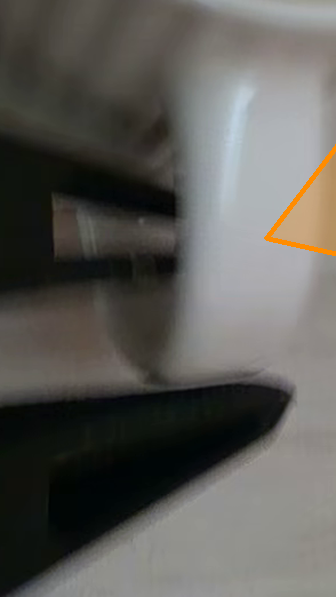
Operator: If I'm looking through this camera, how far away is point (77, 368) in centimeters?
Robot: 15
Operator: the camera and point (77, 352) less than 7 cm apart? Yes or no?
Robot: No.
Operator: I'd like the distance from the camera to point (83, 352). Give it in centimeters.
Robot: 15
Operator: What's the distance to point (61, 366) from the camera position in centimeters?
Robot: 15
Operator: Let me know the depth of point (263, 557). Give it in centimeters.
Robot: 16
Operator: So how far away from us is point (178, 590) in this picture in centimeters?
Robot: 15
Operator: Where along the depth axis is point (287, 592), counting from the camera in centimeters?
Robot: 16
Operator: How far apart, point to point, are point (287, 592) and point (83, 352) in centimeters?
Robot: 7
